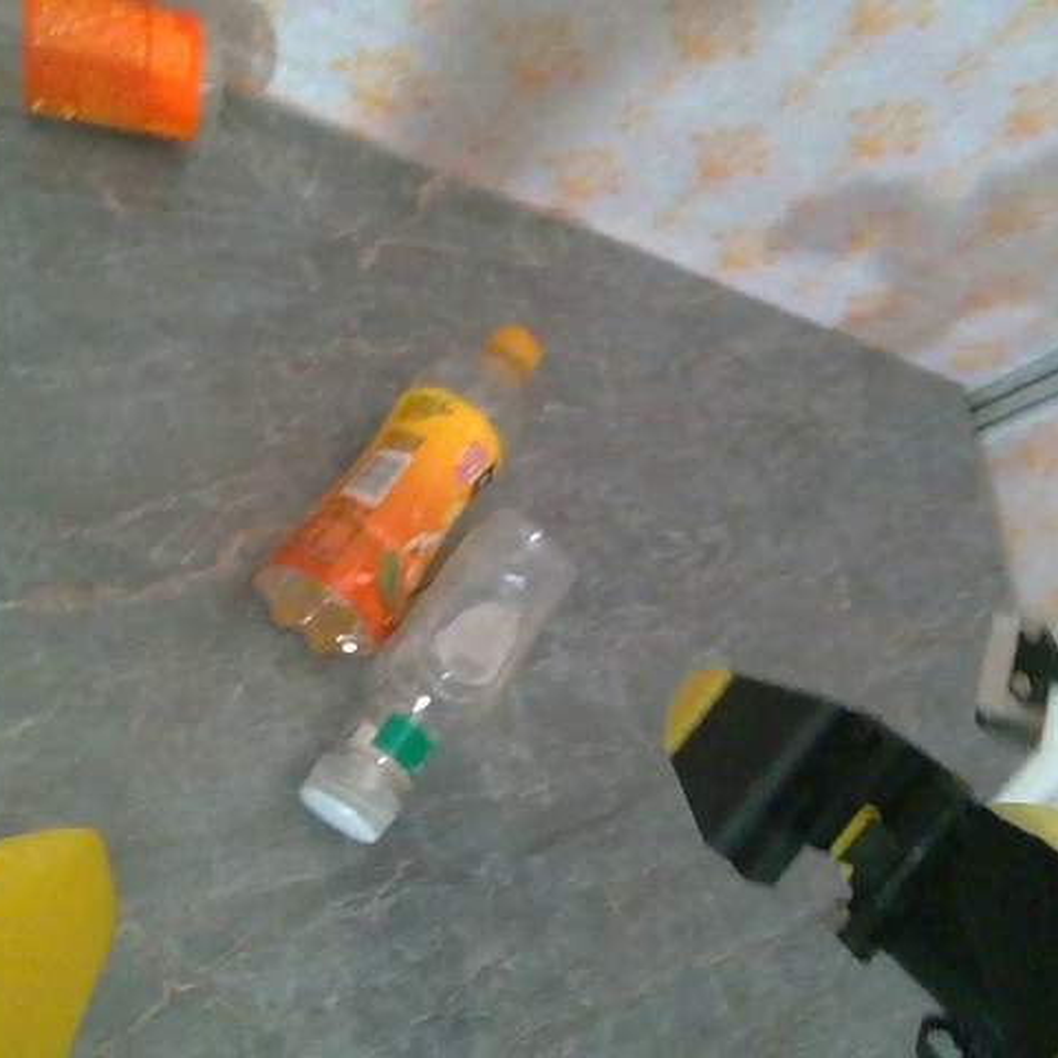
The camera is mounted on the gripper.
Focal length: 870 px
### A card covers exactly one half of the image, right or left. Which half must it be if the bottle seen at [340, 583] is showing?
Right.

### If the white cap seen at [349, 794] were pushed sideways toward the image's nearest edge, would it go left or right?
Left.

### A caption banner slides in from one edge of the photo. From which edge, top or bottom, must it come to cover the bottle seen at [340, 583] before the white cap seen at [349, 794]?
Top.

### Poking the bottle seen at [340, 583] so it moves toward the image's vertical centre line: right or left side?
Left.

